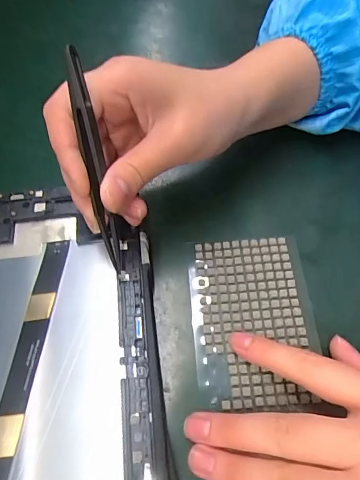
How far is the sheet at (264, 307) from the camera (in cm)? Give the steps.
Edge pixels: (254, 238), (254, 411)
Real size parallel to the image plane ≈ 10.2 cm
Apparent size = 411 − 238 = 173 px
Focal length ≈ 380 px
Depth = focal length × real size ÷ apparent size = 380 × 10.2 ÷ 173 = 22.4 cm
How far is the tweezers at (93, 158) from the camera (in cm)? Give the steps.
Edge pixels: (67, 44), (118, 272)
Real size parallel to the image plane ≈ 11.7 cm
Apparent size = √((118 − 67)² + (272 − 44)²) = 234 px
Depth = focal length × real size ÷ apparent size = 380 × 11.7 ÷ 234 = 19.0 cm
